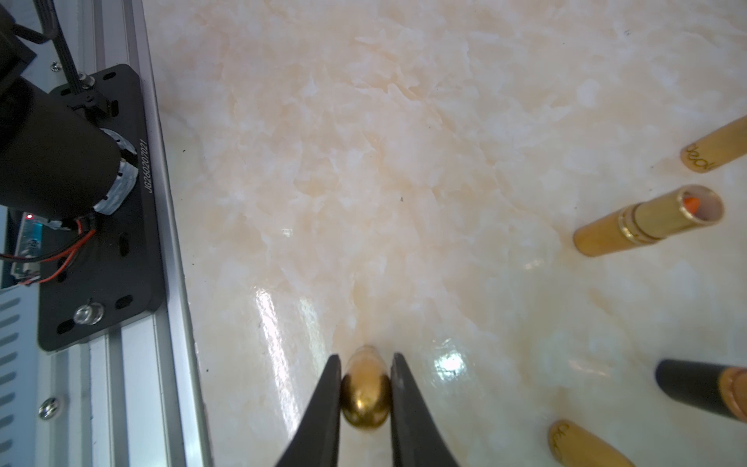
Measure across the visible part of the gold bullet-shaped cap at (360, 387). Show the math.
Real span ≈ 1.6 cm
Opposite edges: (341, 387), (390, 387)
Apparent span = 390 − 341 = 49 px
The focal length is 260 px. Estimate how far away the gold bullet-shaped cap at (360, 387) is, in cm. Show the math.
Depth = focal length × real span / apparent span = 260 × 1.6 / 49 = 8.5 cm
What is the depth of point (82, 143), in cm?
14.8
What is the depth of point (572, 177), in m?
0.171
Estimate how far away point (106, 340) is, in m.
0.158
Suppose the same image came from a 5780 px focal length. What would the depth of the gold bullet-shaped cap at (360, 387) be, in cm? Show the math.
Depth = focal length × real span / apparent span = 5780 × 1.6 / 49 = 188.7 cm
